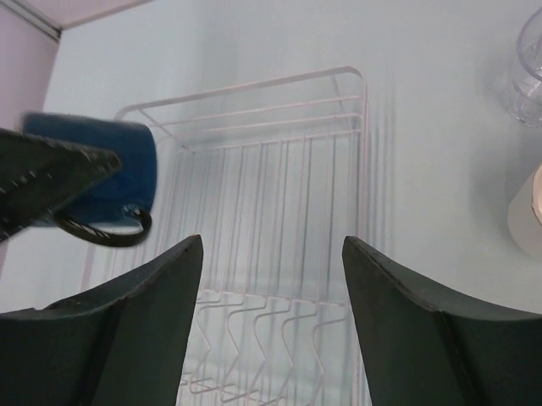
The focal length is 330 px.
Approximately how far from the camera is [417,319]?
7.2 cm

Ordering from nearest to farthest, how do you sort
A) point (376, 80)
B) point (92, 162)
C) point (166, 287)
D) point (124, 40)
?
point (166, 287)
point (92, 162)
point (376, 80)
point (124, 40)

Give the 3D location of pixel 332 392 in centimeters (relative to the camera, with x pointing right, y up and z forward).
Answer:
(6.0, -19.6, 34.2)

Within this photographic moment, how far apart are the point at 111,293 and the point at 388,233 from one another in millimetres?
314

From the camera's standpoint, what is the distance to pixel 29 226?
0.200 meters

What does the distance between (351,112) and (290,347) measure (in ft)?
0.933

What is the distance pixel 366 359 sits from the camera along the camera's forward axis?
11.5cm

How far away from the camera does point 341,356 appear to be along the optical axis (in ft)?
1.134

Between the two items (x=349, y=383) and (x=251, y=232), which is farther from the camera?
(x=251, y=232)

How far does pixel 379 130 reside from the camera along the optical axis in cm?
38.0

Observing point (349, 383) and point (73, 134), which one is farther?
point (349, 383)

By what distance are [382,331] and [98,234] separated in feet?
0.671

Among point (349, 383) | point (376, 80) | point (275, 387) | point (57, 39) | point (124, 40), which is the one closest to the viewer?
point (349, 383)

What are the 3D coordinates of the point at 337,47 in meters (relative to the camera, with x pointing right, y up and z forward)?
(0.081, 0.204, 0.427)

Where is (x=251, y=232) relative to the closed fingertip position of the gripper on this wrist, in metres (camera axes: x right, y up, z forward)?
(-0.029, -0.017, 0.272)

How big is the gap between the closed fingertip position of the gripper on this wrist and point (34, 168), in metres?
0.157

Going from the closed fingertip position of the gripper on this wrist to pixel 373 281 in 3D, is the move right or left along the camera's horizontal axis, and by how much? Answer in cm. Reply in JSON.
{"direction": "right", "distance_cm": 3.2}

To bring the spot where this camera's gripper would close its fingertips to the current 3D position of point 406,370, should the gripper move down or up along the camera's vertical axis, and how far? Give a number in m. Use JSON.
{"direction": "down", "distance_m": 0.023}

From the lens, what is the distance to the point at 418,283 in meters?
0.090

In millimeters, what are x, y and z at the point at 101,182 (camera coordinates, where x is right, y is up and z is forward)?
(-120, 16, 228)

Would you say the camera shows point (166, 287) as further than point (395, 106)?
No

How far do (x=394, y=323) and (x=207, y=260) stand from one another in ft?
1.229

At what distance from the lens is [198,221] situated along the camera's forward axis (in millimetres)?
458

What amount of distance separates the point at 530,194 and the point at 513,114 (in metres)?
0.152

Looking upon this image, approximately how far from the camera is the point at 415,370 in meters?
0.074

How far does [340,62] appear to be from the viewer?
1.380 ft

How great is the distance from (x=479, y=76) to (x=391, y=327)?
0.361 metres
